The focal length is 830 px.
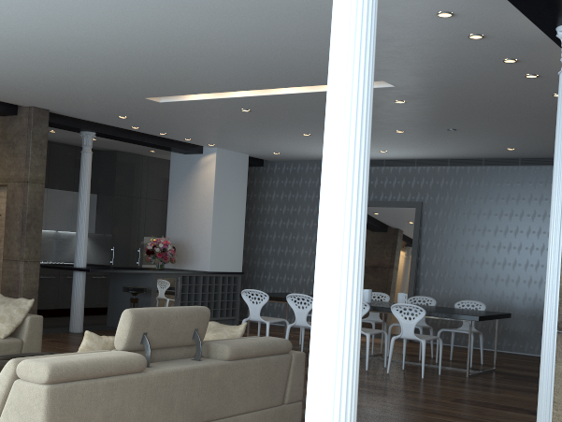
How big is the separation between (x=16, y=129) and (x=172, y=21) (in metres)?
5.22

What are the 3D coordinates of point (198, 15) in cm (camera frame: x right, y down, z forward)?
(-59, -140, 600)

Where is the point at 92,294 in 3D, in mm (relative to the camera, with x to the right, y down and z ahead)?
(-3342, 1472, 14540)

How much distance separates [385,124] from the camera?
10450 mm

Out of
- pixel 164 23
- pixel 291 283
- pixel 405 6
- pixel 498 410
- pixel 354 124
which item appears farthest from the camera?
pixel 291 283

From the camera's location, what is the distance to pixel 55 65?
8008 mm

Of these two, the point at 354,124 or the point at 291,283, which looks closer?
the point at 354,124

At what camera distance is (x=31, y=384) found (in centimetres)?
424

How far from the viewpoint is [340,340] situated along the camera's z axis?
9.24ft

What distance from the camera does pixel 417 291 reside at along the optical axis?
536 inches

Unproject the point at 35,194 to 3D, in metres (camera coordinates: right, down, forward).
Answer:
(-3.15, -0.22, 10.58)

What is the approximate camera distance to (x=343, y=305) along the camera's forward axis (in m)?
2.82

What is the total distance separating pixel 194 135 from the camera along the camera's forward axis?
12420mm

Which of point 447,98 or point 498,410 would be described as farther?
point 447,98

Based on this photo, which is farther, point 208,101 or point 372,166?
point 372,166

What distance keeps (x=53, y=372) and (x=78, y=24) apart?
10.5 ft

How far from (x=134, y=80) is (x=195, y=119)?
237 centimetres

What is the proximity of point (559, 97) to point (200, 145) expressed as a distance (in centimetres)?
902

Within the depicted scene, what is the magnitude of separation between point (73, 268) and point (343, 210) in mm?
9336

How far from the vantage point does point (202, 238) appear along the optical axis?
13.8 m

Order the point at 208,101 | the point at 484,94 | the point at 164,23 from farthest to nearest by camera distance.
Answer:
the point at 208,101 > the point at 484,94 > the point at 164,23

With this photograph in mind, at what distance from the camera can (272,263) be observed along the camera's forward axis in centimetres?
1520

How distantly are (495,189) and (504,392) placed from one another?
4.98 meters
